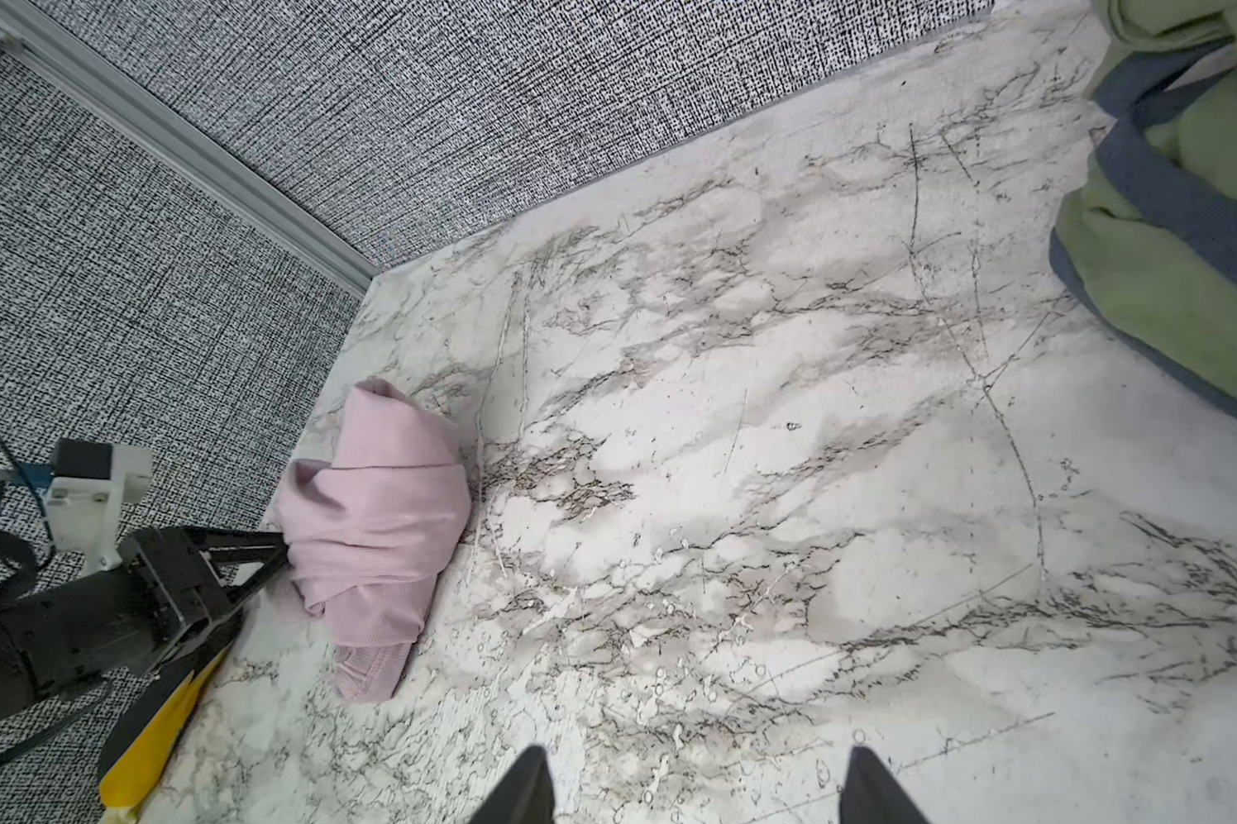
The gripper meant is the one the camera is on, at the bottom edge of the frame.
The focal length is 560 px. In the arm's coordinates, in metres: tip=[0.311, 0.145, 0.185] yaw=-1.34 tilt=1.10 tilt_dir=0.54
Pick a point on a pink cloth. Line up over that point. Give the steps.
Pink cloth: at (372, 515)
Spot straight below the gripper: (910, 802)
Offset right in the image: about -0.309 m
Offset up in the image: about 0.165 m
Image right, in the arm's axes = (cos(yaw), sin(yaw)) = (cos(-1.34), sin(-1.34)) = (0.229, -0.973)
Image up, in the arm's axes = (-sin(yaw), cos(yaw)) = (0.973, 0.229)
Move = offset right * image right + offset up * image up = -0.309 * (0.229, -0.973) + 0.165 * (0.973, 0.229) = (0.090, 0.338) m
New position = tip + move = (0.311, 0.145) + (0.090, 0.338) = (0.401, 0.483) m
Length of the move = sqrt(0.090^2 + 0.338^2) = 0.350 m
Lined up to begin with (within 0.02 m)? 0.350 >= 0.02, so no
